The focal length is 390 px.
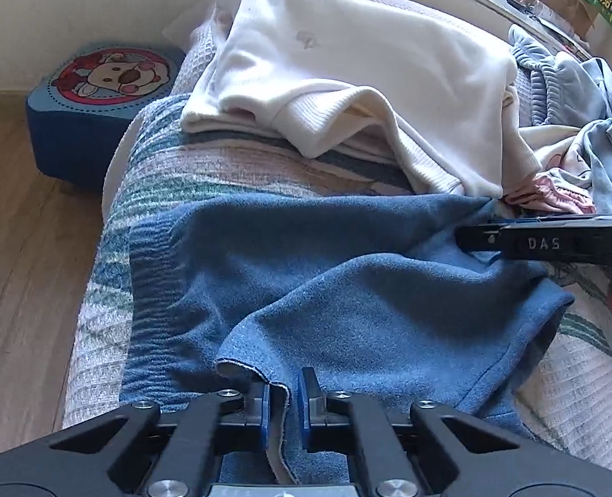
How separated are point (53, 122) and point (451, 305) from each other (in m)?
0.586

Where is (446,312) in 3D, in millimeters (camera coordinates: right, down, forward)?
(82, 36, 214)

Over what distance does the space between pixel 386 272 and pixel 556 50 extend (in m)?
0.740

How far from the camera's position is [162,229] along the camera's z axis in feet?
0.585

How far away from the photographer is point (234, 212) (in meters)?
0.190

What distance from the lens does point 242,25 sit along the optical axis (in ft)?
0.901

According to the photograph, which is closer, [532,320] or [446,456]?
[446,456]

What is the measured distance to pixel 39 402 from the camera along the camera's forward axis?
17.36 inches

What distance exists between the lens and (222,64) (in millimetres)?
265

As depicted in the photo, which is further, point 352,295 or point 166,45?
point 166,45

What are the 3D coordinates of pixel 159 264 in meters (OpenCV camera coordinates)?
(-0.068, 0.007, 0.173)

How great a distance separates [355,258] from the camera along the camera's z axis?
0.669 ft

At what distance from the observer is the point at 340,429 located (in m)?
0.094

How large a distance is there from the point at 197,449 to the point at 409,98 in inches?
12.61

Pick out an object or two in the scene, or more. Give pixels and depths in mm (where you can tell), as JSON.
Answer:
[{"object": "patterned bed cover", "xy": [110, 231], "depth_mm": 226}, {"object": "folded white sweatshirt", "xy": [346, 77]}, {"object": "blue fleece garment", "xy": [346, 275], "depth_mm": 197}]

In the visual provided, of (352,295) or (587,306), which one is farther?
(587,306)

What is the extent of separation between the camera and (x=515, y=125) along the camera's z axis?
31.0 cm

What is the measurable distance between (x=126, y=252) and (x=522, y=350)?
24.7 centimetres
